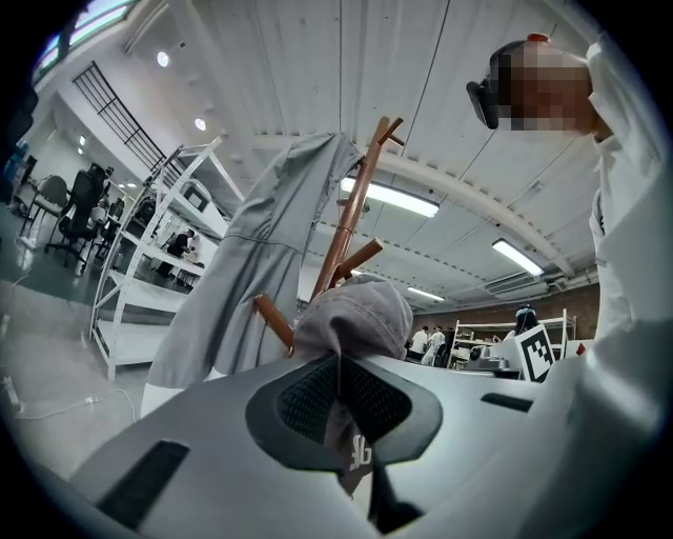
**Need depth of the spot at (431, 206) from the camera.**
61.9 in.

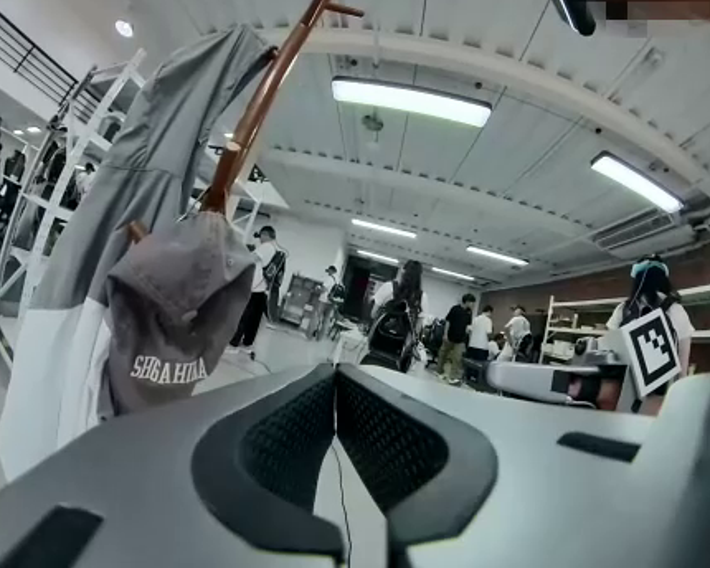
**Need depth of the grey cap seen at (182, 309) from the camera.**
8.0 in.

